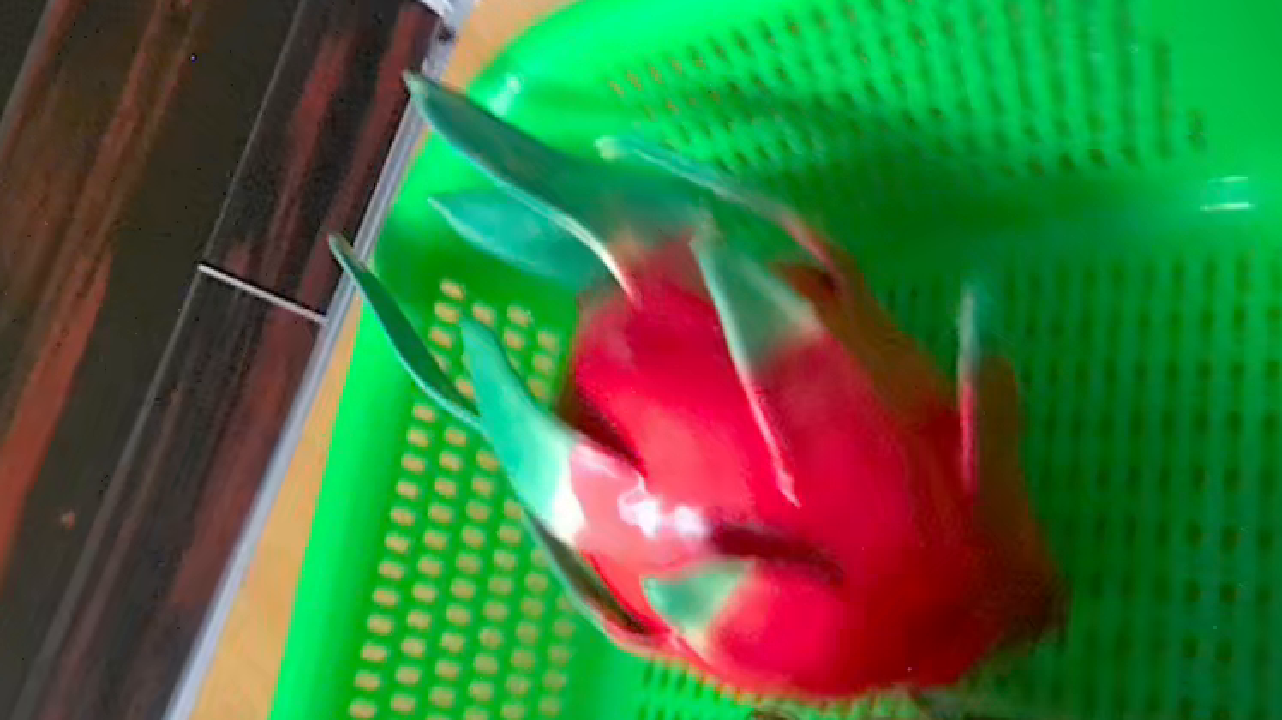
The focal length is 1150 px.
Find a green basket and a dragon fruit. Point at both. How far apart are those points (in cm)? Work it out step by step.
Green basket: at (1157, 57), depth ≈ 23.6 cm
Dragon fruit: at (768, 486), depth ≈ 22.9 cm
Offset in the image plane ≈ 11.5 cm
Depth offset = 23.6 - 22.9 = 0.7 cm
Straight-line distance = √(offset in the image plane² + depth offset²) = √(11.5² + 0.7²) = 11.5 cm
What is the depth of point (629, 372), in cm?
25.3
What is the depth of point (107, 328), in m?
0.569
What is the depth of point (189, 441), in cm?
60.8
